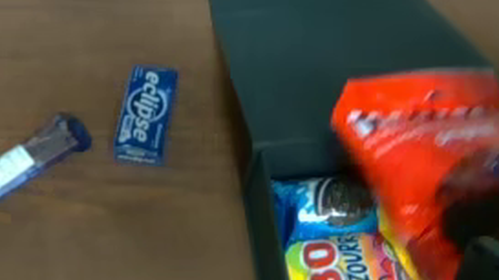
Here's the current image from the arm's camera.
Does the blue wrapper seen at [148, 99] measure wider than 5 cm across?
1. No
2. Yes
1. No
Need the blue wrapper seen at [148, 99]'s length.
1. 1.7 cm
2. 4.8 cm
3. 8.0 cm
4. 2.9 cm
3. 8.0 cm
